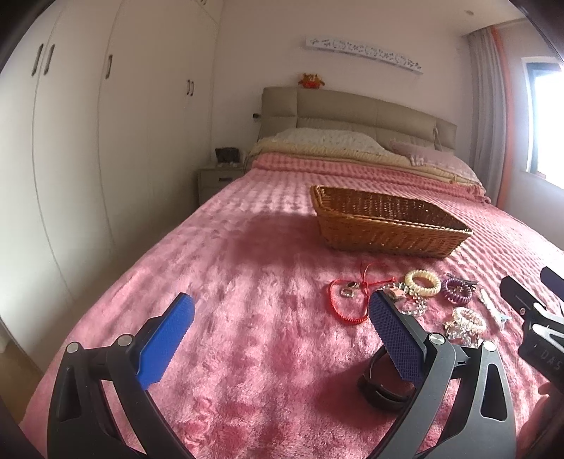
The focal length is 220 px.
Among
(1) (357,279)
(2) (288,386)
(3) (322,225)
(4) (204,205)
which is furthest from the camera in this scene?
(4) (204,205)

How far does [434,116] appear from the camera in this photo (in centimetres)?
148.9

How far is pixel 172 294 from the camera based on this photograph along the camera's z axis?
207 mm

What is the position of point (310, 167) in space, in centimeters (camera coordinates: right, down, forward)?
(13.9, -32.1, 102.4)

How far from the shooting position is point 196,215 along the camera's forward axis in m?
0.42

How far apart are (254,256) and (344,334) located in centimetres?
16.0

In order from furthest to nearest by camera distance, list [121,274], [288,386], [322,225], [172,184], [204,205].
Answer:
1. [172,184]
2. [121,274]
3. [204,205]
4. [322,225]
5. [288,386]

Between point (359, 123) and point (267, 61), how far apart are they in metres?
1.01

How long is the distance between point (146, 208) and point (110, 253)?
0.38 m

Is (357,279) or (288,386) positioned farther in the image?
(357,279)

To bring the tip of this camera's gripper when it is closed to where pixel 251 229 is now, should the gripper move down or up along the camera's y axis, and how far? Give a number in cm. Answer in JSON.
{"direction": "up", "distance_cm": 4.2}

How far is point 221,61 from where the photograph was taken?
1531mm

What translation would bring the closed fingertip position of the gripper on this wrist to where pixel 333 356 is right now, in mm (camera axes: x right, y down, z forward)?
(43, 66, 24)

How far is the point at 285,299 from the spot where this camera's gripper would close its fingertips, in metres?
0.09

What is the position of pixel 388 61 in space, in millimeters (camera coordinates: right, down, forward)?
(988, -1597, 1360)

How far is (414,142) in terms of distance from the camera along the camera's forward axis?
5.078 feet

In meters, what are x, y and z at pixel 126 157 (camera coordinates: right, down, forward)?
(-0.793, -0.388, 0.853)

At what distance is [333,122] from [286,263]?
1667 millimetres

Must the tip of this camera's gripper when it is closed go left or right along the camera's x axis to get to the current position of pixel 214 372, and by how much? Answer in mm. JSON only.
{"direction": "left", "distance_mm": 50}

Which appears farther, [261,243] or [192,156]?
[192,156]

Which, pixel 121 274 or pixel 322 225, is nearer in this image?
pixel 322 225

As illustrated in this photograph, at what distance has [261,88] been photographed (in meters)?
1.64

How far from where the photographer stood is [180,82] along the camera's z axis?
3.748 feet

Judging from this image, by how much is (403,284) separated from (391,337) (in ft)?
0.63

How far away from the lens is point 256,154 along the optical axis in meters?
1.16

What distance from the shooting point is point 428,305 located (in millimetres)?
206

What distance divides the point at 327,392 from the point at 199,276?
187 mm
